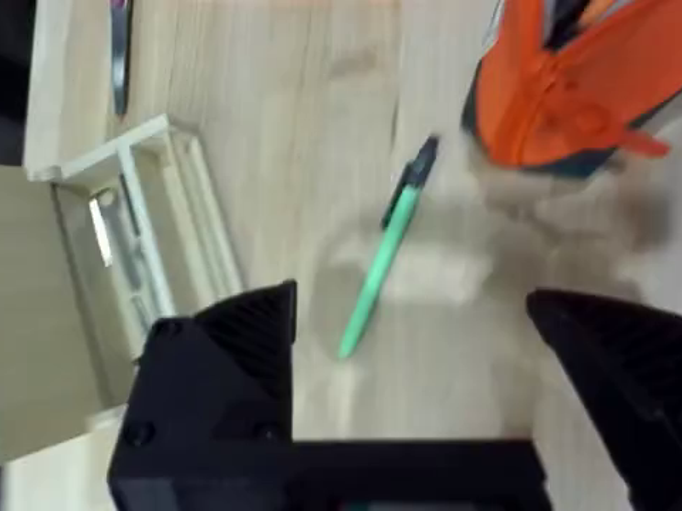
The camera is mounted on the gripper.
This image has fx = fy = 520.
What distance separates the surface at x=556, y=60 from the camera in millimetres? ~219 mm.
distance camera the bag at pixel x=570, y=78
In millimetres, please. ~225 mm.
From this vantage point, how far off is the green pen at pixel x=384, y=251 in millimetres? ~320 mm.
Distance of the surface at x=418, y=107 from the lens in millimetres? ~327 mm.
